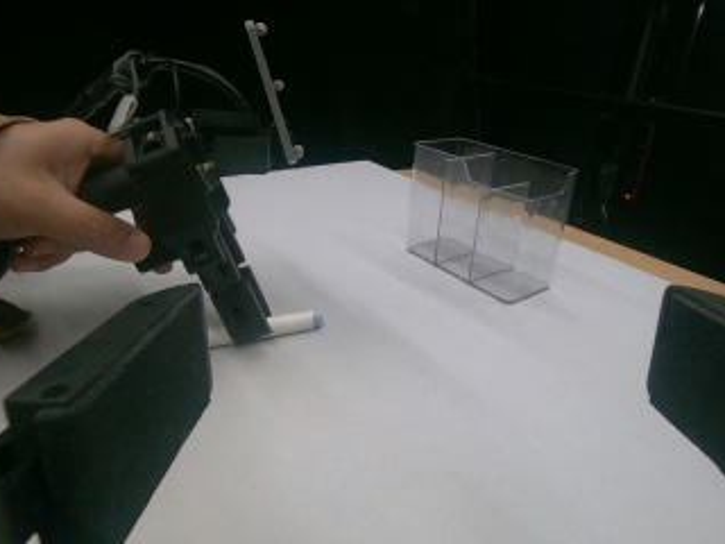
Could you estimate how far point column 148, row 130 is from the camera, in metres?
About 0.255 m from the camera.

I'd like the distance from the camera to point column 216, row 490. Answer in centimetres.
I'd say 21.2 cm.

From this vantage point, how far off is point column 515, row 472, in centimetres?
Around 22.9 cm.

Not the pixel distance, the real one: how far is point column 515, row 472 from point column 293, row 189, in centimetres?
approx 46.5 cm

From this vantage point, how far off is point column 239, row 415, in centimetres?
I'd estimate 25.4 cm.

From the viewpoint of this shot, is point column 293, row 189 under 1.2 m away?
yes

